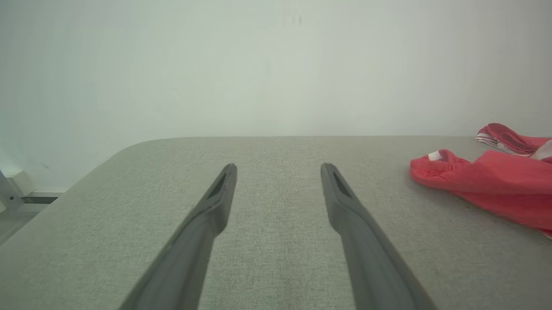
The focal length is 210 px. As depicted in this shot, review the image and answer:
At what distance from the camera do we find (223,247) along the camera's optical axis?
218mm

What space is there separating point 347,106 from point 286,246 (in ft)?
1.68

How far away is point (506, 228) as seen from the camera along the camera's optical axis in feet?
0.77

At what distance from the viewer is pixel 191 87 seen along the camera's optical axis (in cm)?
57.5

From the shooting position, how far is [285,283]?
0.622 feet

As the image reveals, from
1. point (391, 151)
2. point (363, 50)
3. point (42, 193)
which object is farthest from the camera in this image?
point (42, 193)

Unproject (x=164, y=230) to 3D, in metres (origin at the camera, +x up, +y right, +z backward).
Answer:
(-0.076, -0.127, -0.236)

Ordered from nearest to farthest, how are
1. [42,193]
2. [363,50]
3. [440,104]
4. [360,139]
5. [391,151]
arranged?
[391,151]
[360,139]
[363,50]
[440,104]
[42,193]

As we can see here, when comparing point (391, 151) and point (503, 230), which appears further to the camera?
point (391, 151)

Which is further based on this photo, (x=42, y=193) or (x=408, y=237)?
(x=42, y=193)

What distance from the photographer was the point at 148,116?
1.992ft

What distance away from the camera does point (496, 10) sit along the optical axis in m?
0.51

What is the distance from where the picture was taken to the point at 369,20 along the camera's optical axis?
1.686 feet

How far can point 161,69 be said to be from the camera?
1.804ft

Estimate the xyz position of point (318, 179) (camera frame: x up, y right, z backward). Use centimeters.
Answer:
(-2.3, 6.3, -31.0)

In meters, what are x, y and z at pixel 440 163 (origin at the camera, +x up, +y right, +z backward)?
(0.000, 0.233, -0.290)

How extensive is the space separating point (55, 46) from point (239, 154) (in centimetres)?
60.2

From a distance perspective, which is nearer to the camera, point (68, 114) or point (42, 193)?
point (68, 114)

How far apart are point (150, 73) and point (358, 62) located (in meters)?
0.56

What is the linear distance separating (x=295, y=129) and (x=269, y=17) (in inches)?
11.83

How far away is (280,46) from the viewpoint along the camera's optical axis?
535mm

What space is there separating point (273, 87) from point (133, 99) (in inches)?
15.59

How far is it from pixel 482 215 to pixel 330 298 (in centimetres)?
23.0
